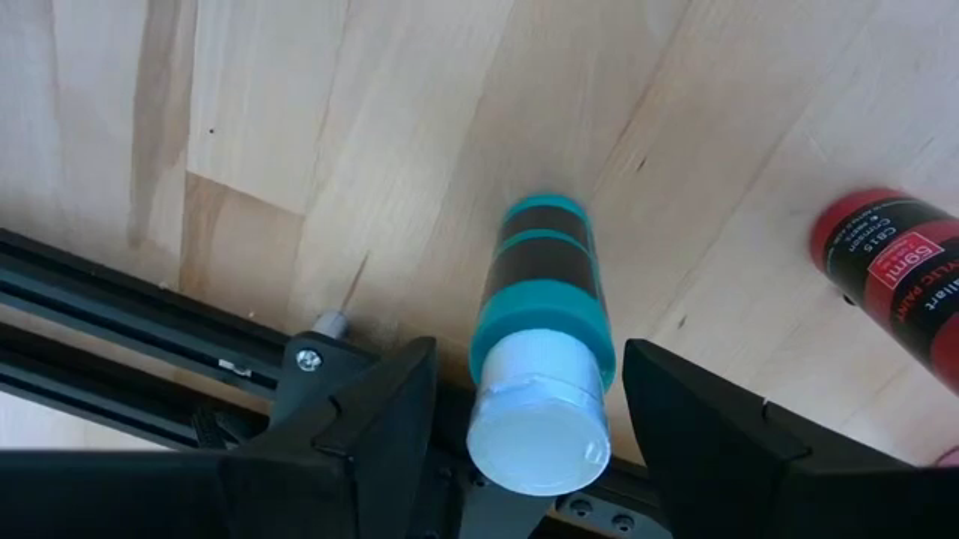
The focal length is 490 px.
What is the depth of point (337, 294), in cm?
19.9
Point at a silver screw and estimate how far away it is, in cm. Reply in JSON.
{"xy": [307, 357], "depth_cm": 18.3}
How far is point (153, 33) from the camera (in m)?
0.16
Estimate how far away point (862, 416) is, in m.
0.20
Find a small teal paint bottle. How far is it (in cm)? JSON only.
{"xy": [541, 346], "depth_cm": 9.6}
